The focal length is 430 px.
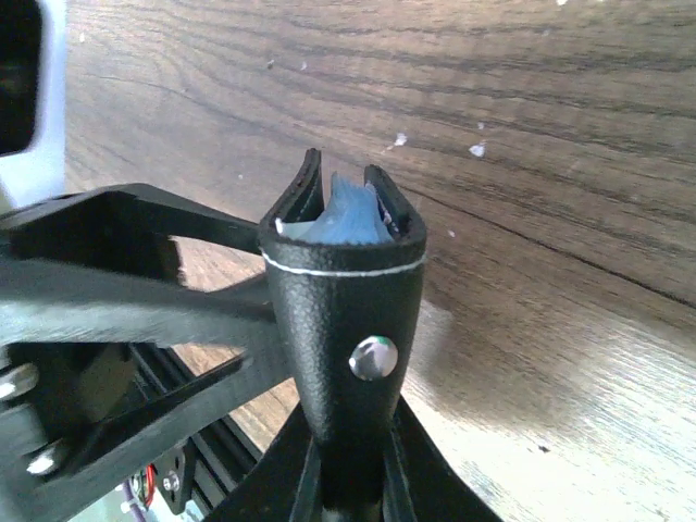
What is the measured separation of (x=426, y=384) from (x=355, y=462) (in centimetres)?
10.5

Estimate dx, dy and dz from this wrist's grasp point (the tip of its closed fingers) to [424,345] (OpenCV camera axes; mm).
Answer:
(29, -1, 72)

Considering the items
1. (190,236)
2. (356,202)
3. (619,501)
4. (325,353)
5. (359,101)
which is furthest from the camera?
(359,101)

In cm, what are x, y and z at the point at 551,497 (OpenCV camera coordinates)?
(6.8, 7.8, 13.8)

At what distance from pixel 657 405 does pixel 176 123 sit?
0.30 m

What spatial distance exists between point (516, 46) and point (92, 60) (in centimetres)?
39.9

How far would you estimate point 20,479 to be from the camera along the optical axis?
0.09 meters

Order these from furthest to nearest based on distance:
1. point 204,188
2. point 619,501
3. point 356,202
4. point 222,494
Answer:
point 222,494, point 204,188, point 619,501, point 356,202

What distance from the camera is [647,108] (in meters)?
0.11

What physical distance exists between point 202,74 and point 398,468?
0.26 metres

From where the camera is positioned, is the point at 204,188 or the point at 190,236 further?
the point at 204,188

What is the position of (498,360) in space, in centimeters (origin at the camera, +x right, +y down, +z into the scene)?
(5.3, 3.5, 14.7)

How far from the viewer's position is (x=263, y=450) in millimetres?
255

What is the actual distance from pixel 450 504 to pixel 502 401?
0.345ft

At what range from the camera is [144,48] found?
31.1cm

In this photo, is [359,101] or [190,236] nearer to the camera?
[190,236]

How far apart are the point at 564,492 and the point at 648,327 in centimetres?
6.1

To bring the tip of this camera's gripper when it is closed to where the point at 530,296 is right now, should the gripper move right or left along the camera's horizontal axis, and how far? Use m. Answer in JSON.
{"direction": "right", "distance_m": 0.058}

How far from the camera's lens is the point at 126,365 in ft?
0.52

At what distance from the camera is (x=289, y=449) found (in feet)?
0.21

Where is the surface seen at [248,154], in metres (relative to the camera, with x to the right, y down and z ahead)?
(-0.054, -0.059, 0.235)

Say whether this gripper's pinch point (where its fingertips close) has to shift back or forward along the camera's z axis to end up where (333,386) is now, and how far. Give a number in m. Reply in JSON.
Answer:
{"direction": "back", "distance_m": 0.036}

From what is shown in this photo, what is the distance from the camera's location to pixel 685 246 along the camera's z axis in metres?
0.11

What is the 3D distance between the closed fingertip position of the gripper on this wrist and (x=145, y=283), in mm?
56

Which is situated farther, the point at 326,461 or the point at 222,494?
the point at 222,494

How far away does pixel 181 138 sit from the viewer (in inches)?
11.25

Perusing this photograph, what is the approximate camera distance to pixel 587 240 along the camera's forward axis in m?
0.12
